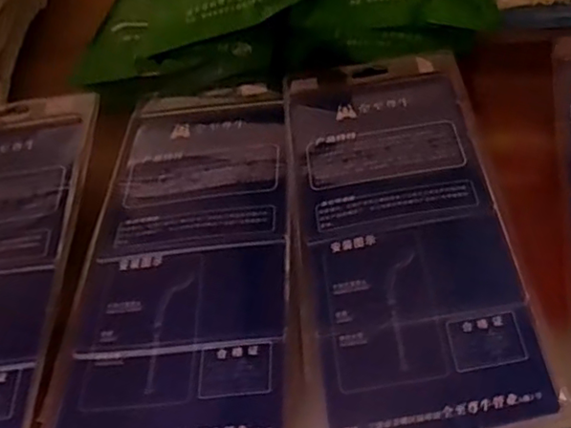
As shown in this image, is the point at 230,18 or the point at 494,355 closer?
the point at 494,355

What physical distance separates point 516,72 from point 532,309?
0.902ft

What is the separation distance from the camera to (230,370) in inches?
14.31

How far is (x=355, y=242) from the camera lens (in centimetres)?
39.5

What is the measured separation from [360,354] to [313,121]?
0.204m

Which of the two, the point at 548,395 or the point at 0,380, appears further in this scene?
the point at 0,380

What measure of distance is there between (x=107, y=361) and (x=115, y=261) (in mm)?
72

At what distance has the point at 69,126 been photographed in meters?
0.538

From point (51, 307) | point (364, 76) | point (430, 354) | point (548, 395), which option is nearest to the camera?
point (548, 395)

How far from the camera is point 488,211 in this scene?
389 millimetres

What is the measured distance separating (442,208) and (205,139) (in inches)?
8.11

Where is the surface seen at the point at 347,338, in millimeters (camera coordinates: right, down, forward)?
(38, 74, 352)

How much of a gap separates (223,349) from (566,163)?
0.894 feet

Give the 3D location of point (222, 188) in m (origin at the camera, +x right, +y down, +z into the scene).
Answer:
(-0.043, -0.017, 0.460)

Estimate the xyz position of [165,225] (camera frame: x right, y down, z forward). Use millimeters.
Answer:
(-80, 10, 445)

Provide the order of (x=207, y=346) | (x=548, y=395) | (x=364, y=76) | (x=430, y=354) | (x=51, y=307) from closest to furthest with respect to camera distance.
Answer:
(x=548, y=395) → (x=430, y=354) → (x=207, y=346) → (x=51, y=307) → (x=364, y=76)

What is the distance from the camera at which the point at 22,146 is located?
0.534 metres

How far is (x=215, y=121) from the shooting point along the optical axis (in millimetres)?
517

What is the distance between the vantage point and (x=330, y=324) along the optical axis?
1.178 ft

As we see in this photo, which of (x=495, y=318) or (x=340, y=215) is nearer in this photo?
(x=495, y=318)

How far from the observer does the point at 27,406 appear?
375 mm

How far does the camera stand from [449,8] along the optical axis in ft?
1.705

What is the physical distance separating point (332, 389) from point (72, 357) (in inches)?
6.30
